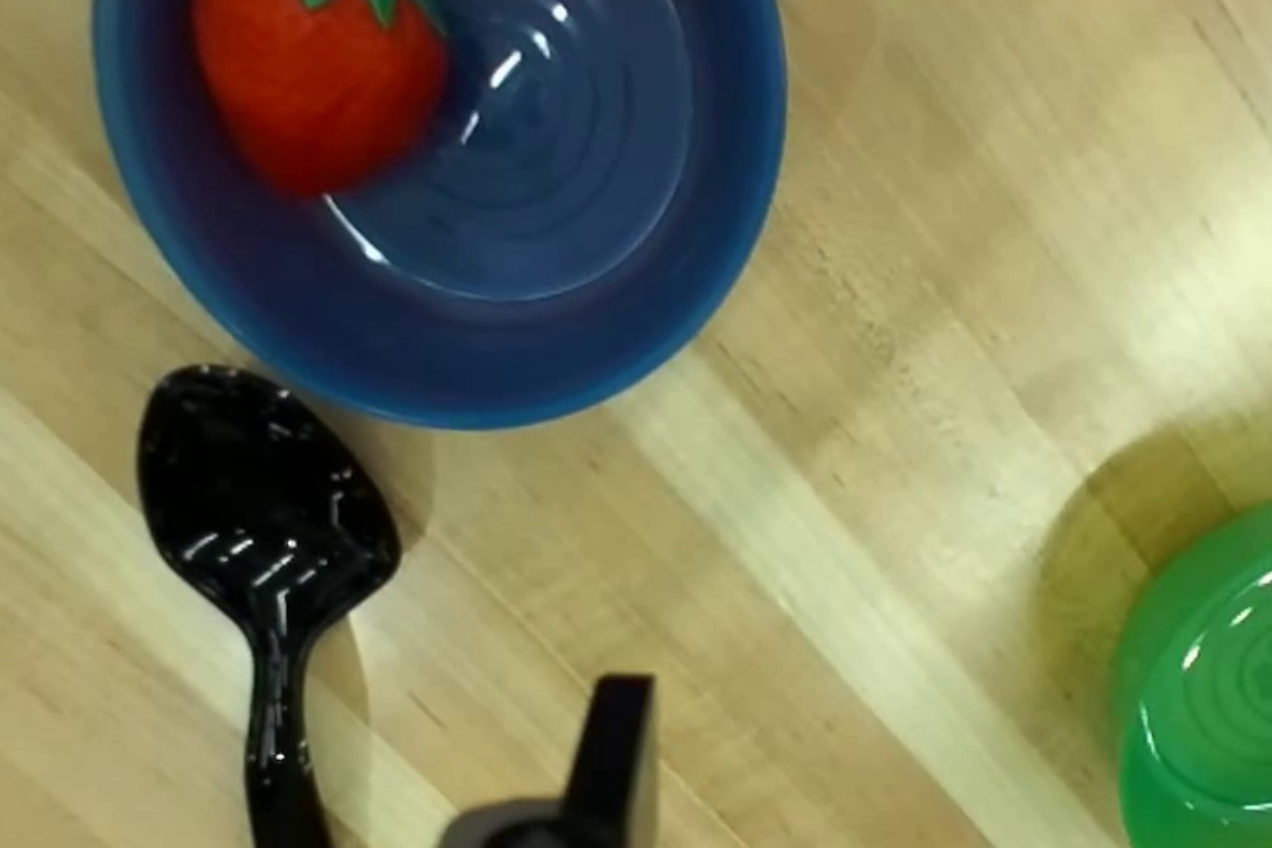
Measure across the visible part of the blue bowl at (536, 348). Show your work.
True size ≈ 11.4 cm
Edge pixels: (134, 206), (767, 206)
Apparent size = 767 − 134 = 633 px
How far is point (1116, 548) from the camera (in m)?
0.317
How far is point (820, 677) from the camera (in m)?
0.329
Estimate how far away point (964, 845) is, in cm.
34.9
